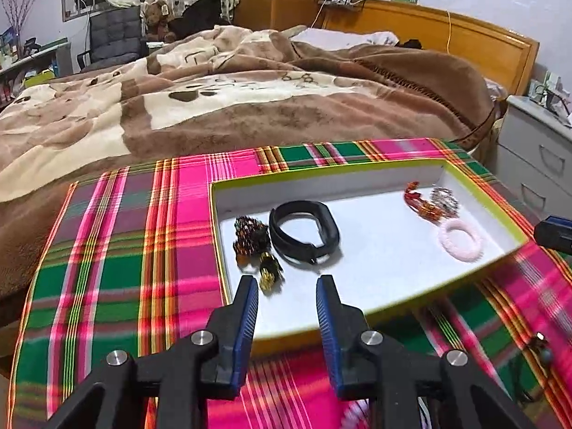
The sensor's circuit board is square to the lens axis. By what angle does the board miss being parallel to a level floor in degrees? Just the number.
49
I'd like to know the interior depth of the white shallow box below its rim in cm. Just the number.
3.1
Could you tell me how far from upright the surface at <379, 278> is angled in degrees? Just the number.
89
